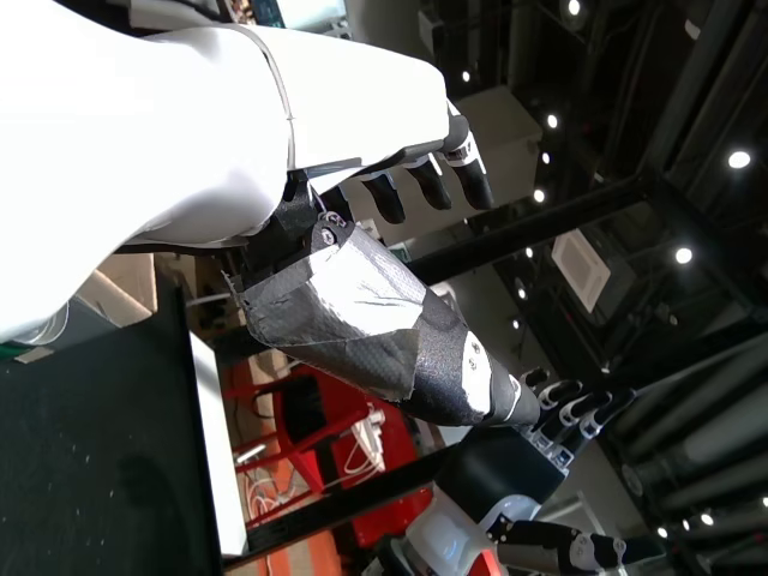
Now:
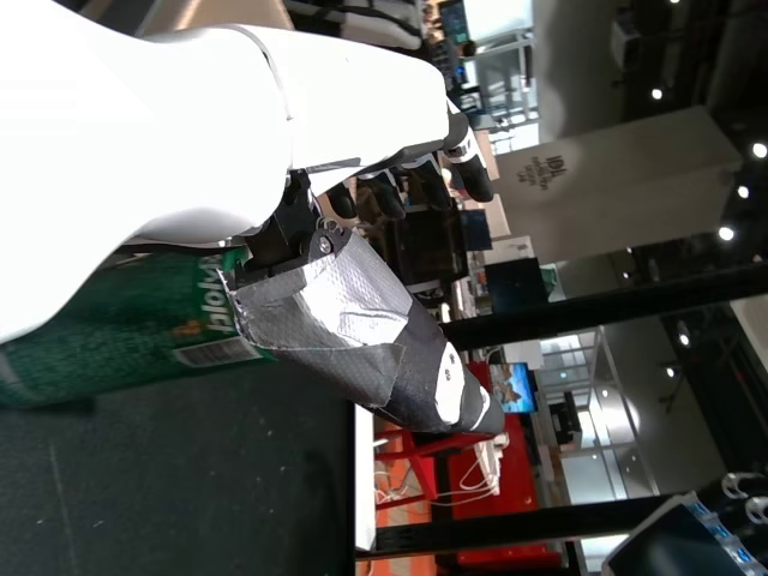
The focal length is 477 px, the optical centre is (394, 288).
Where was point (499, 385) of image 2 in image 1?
hidden
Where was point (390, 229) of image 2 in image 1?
hidden
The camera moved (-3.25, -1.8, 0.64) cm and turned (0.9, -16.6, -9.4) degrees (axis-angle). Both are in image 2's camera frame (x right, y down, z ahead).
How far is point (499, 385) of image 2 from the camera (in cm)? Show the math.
Match in image 1: hidden, so can't triangulate
Depth ≈ 261.1 cm
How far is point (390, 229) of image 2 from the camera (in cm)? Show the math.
Match in image 1: hidden, so can't triangulate
Depth ≈ 255.5 cm
